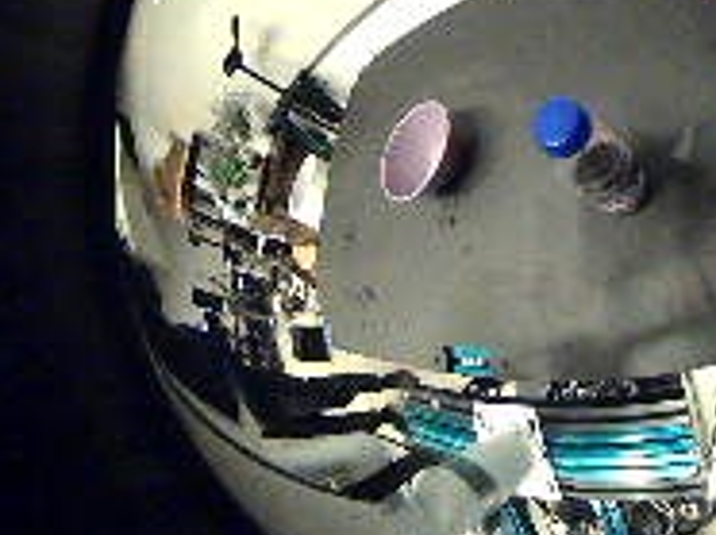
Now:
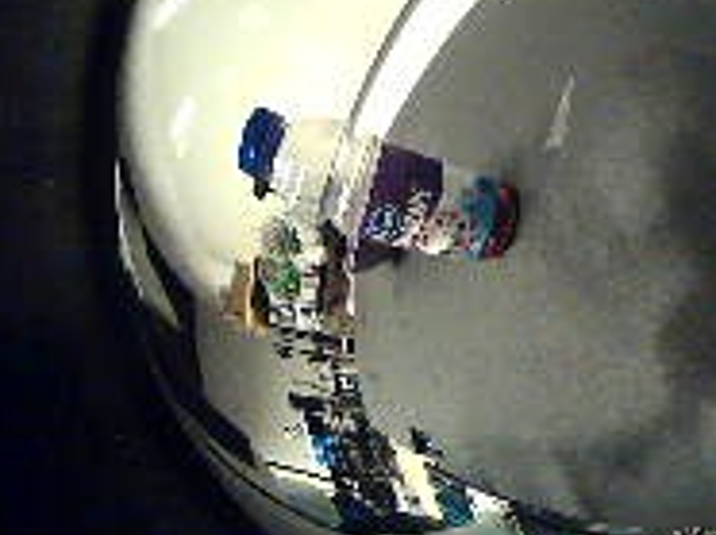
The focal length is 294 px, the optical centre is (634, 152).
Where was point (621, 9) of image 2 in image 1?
out of view
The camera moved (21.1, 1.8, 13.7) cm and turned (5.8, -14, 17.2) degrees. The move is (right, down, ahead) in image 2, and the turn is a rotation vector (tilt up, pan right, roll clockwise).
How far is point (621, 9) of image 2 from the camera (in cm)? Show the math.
Same point in image 1: out of view, so can't triangulate
Estimated depth ≈ 23.5 cm
